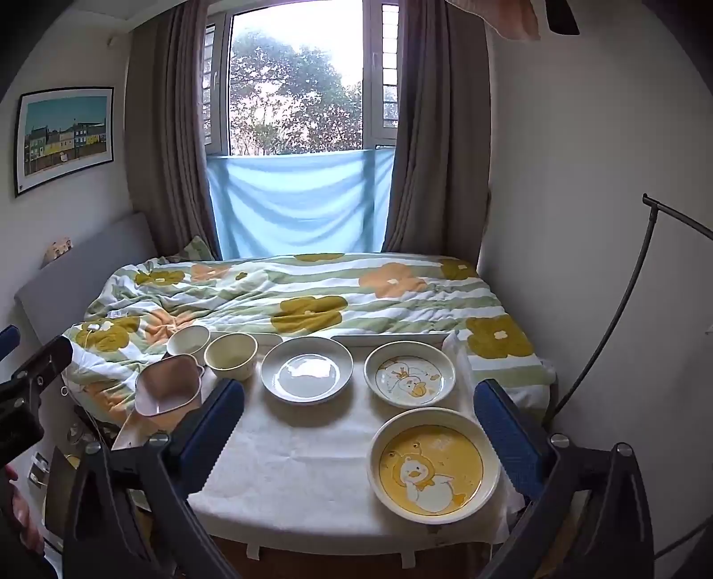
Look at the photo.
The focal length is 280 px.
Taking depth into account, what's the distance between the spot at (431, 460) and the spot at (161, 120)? 1.90 metres
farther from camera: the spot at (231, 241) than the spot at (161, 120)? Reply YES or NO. YES
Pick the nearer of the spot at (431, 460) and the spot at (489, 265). the spot at (431, 460)
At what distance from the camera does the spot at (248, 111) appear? 1.23 metres
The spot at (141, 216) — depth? 1.23 metres
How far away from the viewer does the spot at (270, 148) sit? 1.37 metres
